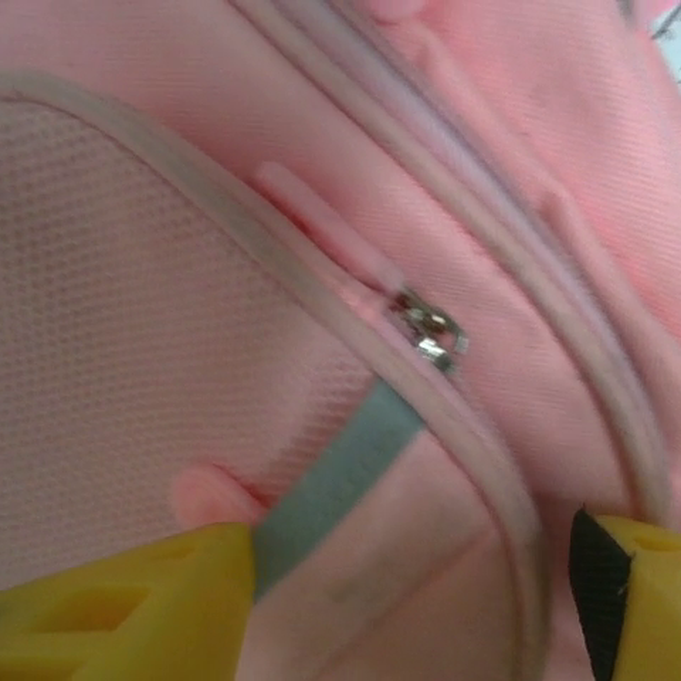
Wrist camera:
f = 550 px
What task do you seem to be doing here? I seem to be reaching for a zipper pull on a pink bag, probably to open or close it.
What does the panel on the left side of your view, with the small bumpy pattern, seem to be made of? Pink mesh fabric
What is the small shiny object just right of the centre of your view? A metal zipper slider
Distance of the metal zipper slider at pixel (429, 334) from the lens in centimeters? Roughly is fine. 9 cm
